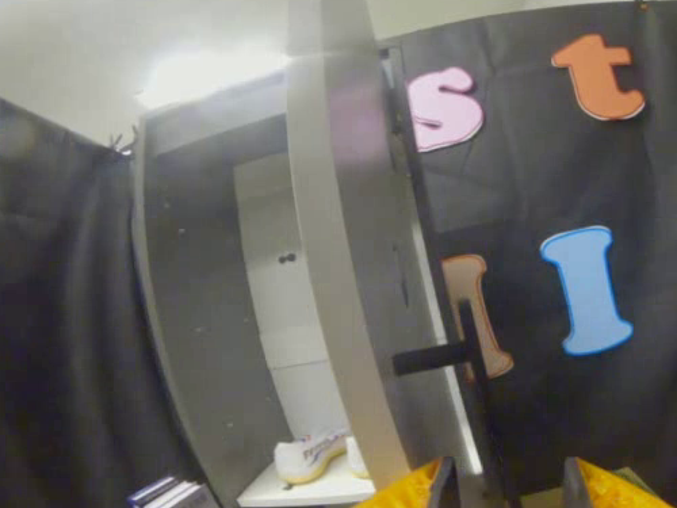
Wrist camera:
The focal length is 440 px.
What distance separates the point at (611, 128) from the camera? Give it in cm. Roughly 84.6 cm from the viewpoint.
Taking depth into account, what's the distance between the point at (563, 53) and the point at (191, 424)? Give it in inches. The distance is about 46.4 in.
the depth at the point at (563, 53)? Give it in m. The point at (563, 53) sits about 0.918 m away.
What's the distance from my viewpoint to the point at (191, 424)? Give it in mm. It's roughly 531 mm from the lens.
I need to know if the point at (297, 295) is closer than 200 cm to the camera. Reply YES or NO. YES
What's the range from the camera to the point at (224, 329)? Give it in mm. 706 mm from the camera.
